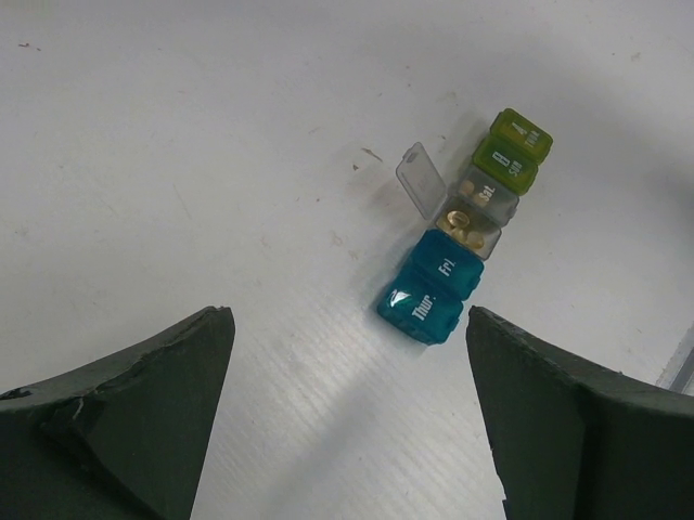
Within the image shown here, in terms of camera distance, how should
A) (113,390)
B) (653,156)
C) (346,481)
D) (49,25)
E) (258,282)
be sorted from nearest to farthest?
(113,390) < (346,481) < (258,282) < (49,25) < (653,156)

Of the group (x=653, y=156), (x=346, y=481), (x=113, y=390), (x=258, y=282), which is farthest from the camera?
(x=653, y=156)

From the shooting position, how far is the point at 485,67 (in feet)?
1.092

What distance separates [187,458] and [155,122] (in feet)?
0.681

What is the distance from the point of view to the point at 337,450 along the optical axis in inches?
8.38

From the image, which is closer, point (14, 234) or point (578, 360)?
point (578, 360)

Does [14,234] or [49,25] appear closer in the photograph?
[14,234]

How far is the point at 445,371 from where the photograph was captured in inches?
9.45

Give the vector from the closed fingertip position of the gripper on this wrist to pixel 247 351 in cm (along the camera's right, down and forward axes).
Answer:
(-5.1, 2.7, 7.0)

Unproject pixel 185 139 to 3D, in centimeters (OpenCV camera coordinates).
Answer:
(-9.6, -7.5, 25.2)

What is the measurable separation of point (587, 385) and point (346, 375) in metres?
0.160

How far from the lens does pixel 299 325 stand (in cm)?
23.0

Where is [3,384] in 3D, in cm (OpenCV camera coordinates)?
(-15.5, 5.4, 19.0)

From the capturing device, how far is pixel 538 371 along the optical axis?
3.49 inches

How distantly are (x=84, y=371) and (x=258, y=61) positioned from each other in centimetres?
25.3

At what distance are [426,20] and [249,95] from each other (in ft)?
0.541

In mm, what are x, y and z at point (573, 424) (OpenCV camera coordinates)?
(40, 28, 75)

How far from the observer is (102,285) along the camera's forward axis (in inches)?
8.41

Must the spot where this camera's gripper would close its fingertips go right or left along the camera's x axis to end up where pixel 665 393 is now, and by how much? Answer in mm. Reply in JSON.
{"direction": "right", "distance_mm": 57}

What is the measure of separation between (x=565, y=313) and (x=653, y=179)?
15.5cm

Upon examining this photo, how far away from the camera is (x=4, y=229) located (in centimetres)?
21.2

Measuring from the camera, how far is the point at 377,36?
318mm

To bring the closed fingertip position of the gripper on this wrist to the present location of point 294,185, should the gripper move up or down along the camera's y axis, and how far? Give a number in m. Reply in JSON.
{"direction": "up", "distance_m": 0.066}

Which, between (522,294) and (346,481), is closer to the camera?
(346,481)

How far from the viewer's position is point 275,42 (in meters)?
0.293

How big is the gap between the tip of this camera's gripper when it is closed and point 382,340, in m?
0.094

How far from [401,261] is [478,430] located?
0.104 m
